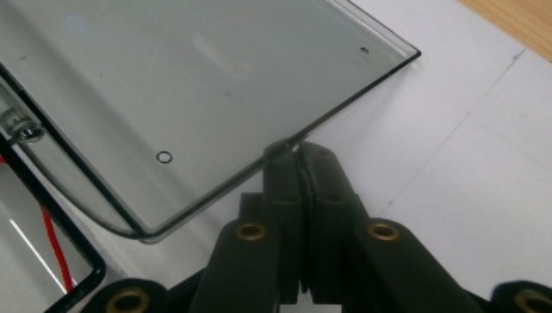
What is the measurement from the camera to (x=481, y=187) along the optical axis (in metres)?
0.123

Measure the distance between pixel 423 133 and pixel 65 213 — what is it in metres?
0.117

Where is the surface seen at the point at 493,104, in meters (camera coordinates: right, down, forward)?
(0.081, -0.019, 0.140)

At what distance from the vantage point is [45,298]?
0.090 metres

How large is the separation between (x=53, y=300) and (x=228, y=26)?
0.107m

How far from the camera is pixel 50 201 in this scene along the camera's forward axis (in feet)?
0.330

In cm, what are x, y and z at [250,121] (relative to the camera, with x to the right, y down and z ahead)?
(-0.8, -1.1, 11.9)

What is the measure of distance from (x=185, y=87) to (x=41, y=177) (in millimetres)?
52

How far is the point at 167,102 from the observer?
122 mm

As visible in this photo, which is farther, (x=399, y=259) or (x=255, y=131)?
(x=255, y=131)

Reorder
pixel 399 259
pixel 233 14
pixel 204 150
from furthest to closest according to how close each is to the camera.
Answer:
pixel 233 14, pixel 204 150, pixel 399 259

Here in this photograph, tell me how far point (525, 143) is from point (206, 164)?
113 millimetres

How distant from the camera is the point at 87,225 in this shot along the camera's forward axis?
0.327 feet

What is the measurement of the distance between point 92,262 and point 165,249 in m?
0.019

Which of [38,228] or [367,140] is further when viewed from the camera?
[367,140]

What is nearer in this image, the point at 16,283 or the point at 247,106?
the point at 16,283

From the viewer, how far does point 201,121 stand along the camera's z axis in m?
0.120

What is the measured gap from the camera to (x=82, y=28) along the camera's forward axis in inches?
5.18

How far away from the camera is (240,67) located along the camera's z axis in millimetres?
133

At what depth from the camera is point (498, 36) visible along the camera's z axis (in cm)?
15.8

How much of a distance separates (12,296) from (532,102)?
0.181 meters

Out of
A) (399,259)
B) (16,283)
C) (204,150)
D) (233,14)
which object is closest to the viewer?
(399,259)

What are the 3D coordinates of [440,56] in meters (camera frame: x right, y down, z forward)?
(0.065, -0.039, 0.148)
